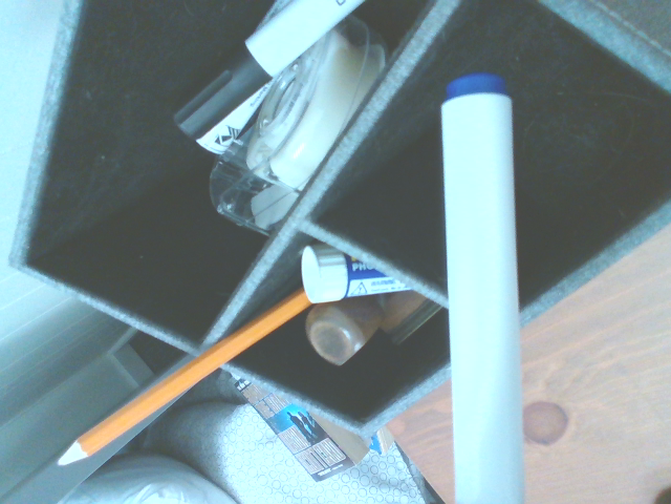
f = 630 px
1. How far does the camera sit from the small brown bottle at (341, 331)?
21.7 centimeters
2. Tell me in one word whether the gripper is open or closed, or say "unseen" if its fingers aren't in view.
Unseen
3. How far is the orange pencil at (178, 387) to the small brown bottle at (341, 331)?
5.6 centimeters
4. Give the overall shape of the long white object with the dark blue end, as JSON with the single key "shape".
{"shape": "cylinder"}
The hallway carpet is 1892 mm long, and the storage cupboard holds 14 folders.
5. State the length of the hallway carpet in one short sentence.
The hallway carpet is 1892 mm long.
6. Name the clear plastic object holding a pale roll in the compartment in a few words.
A tape dispenser
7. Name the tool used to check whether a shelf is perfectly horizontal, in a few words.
A spirit level
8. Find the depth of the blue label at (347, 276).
19.8 centimeters
